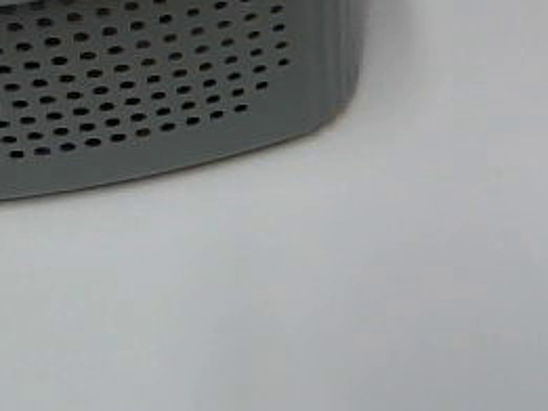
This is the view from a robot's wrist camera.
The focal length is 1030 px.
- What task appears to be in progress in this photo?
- No task is clearly evident.
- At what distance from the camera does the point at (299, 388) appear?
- 39.4cm.
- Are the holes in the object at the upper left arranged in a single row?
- No, they form multiple rows.
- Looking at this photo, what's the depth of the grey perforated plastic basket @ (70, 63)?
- 38.5cm.
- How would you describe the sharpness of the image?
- Somewhat soft and low in detail.
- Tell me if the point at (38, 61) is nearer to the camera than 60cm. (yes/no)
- Yes.
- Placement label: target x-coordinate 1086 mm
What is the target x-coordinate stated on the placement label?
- 1086 mm
